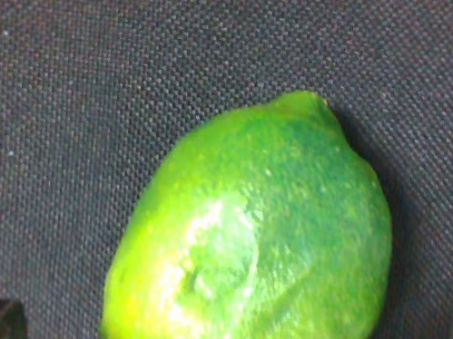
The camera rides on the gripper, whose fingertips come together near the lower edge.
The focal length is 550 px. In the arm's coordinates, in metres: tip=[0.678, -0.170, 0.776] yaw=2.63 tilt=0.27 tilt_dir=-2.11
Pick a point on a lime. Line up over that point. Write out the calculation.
Lime: pixel (244, 288)
Where the gripper would land: (238, 337)
Error right in the image: about 0.000 m
Error up in the image: about 0.014 m
Image right, in the arm's axes = (cos(yaw), sin(yaw)) = (cos(2.63), sin(2.63)) = (-0.872, 0.490)
Image up, in the arm's axes = (-sin(yaw), cos(yaw)) = (-0.490, -0.872)
Move = error right * image right + error up * image up = 0.000 * (-0.872, 0.490) + 0.014 * (-0.490, -0.872) = (-0.007, -0.012) m
Target = tip + move = (0.678, -0.170) + (-0.007, -0.012) = (0.671, -0.182) m
Distance to move = sqrt((-0.007)^2 + (-0.012)^2) = 0.014 m
Lined up before the move (within 0.02 m)? 0.014 < 0.02, so yes
